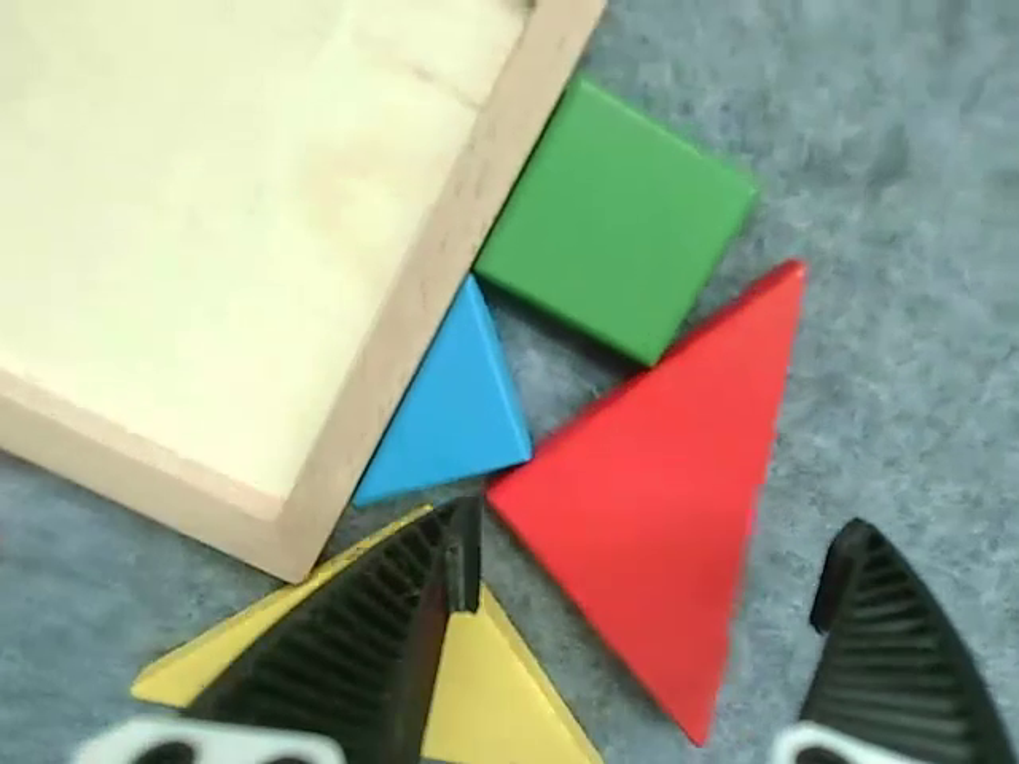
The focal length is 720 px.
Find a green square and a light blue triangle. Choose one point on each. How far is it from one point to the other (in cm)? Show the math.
Green square: at (618, 220), depth: about 11.7 cm
Light blue triangle: at (446, 414), depth: about 12.6 cm
Gap across the image: about 4.3 cm
Depth gap = 12.6 - 11.7 = 0.9 cm
Total distance = sqrt(gap across the image^2 + depth gap^2) = sqrt(4.3^2 + 0.9^2) = 4.4 cm
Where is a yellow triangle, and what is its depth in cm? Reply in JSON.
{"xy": [478, 685], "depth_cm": 13.6}
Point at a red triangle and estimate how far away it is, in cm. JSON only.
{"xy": [669, 478], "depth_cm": 12.8}
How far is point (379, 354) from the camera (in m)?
0.122
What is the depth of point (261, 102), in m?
0.117
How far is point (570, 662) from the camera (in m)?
0.148
